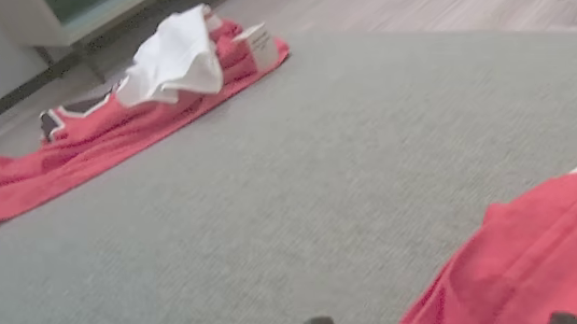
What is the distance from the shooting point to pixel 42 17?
194.9 centimetres

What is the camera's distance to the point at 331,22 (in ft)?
5.695

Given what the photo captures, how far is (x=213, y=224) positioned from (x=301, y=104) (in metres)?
0.124

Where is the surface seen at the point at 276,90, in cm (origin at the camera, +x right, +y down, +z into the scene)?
(-0.7, -5.3, 45.4)

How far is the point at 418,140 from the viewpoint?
304 mm

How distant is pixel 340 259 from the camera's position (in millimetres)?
250

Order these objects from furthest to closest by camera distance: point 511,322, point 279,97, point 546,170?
point 279,97 > point 546,170 > point 511,322

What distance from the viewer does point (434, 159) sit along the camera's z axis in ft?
0.923

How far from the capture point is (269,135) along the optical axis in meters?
0.387

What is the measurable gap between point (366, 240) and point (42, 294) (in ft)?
0.701

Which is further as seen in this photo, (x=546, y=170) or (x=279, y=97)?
(x=279, y=97)

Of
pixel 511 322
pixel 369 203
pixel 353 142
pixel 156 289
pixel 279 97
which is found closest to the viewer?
pixel 511 322

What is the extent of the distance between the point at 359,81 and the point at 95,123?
21.7 centimetres

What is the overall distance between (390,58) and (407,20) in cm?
116.9

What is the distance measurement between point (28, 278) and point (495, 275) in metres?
0.331

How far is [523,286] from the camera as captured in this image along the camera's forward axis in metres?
0.133

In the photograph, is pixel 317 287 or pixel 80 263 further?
pixel 80 263

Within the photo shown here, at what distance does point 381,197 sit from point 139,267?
145mm

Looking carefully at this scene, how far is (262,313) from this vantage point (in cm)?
24.6

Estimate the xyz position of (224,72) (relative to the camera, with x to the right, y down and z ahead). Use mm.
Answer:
(-48, -69, 487)

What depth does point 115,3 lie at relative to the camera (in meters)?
2.078

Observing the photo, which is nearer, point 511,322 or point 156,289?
point 511,322

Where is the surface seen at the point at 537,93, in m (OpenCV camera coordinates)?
(0.141, -0.043, 0.298)
